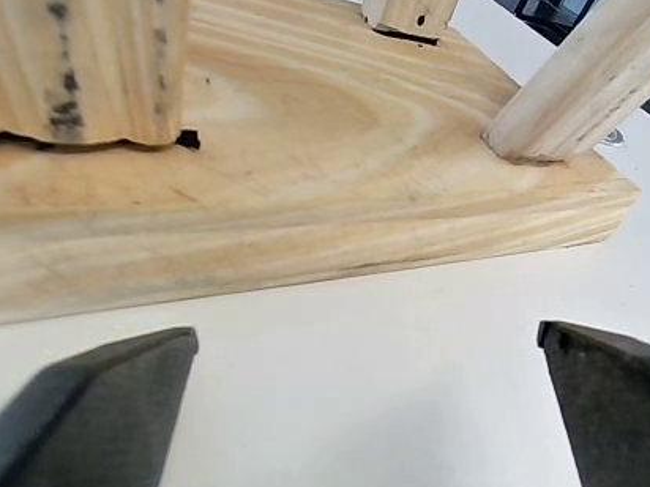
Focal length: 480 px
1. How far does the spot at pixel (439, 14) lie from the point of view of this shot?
about 246 mm
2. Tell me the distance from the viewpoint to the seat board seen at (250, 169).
about 132 mm
